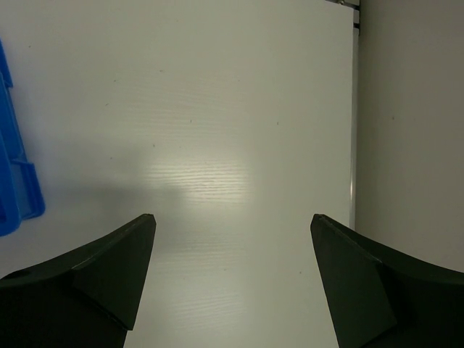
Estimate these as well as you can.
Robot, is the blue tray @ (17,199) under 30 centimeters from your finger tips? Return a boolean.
true
